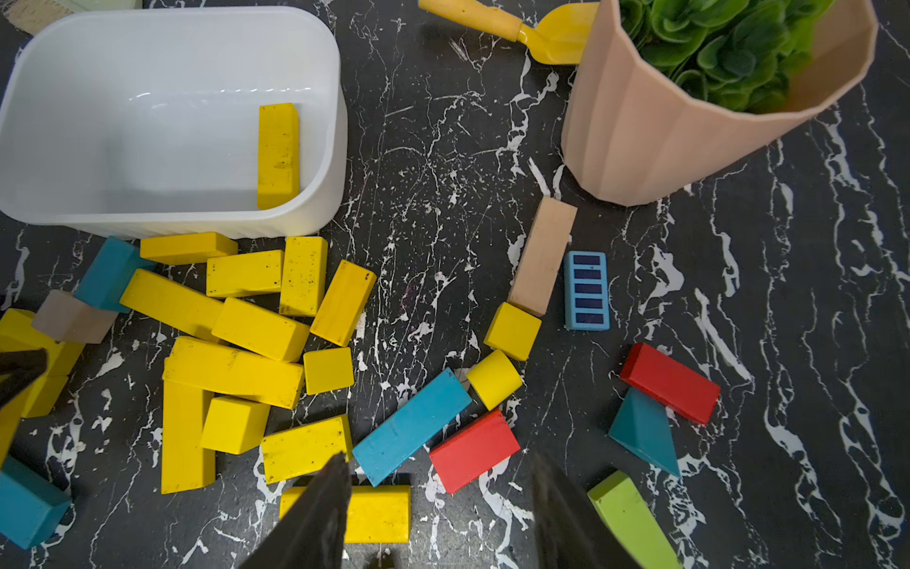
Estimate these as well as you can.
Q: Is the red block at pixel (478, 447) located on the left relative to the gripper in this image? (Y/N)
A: N
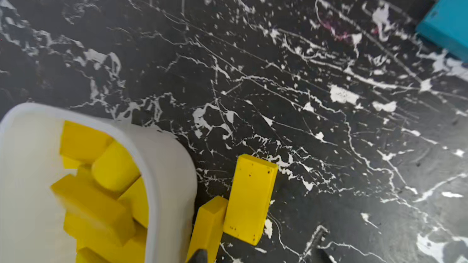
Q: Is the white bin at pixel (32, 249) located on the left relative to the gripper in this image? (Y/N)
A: Y
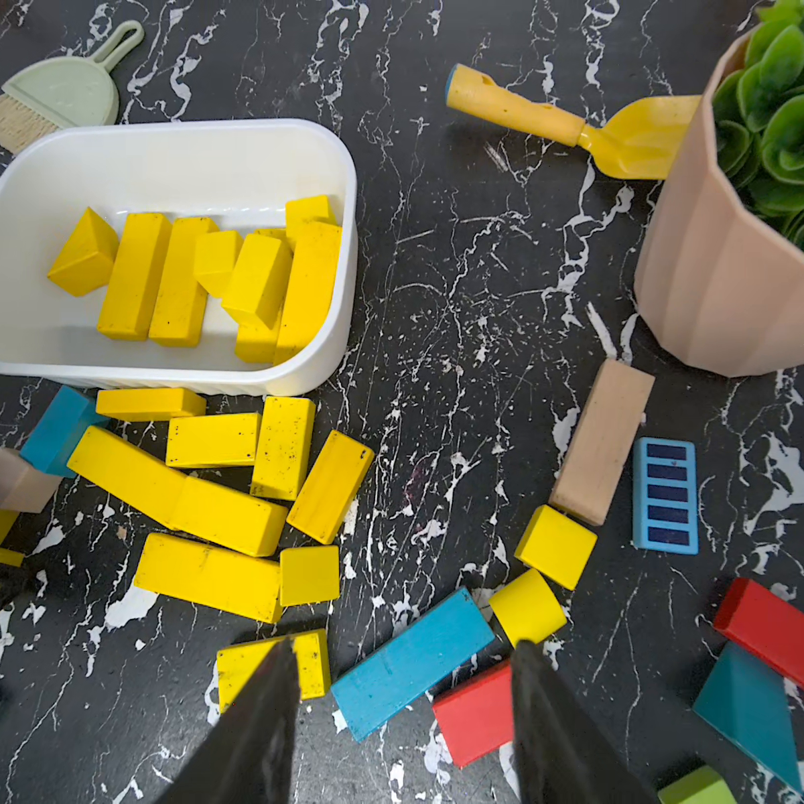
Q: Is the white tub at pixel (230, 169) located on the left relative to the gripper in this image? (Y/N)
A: Y
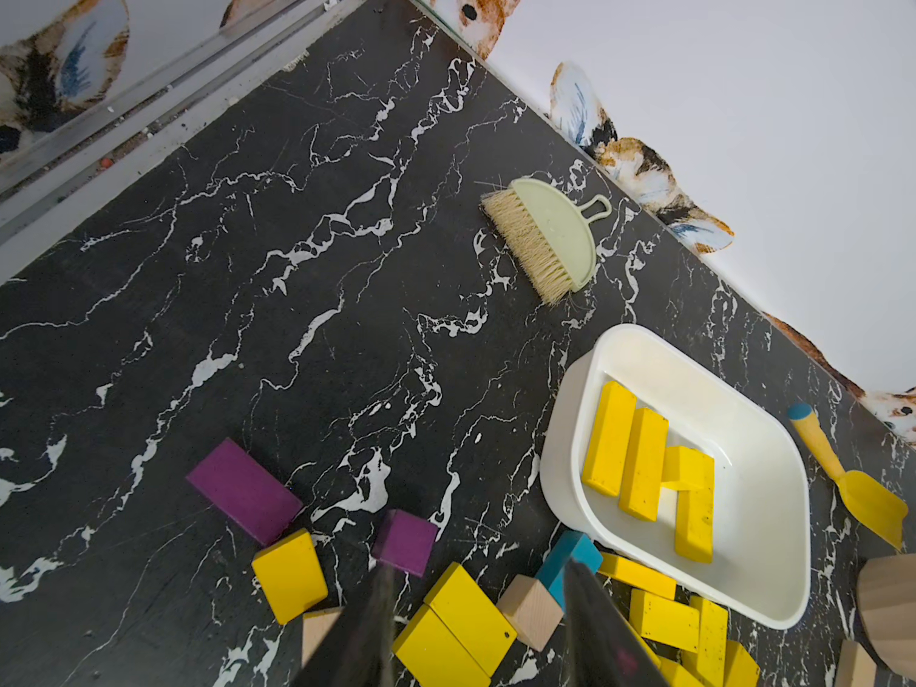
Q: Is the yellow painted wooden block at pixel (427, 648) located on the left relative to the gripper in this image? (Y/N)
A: Y
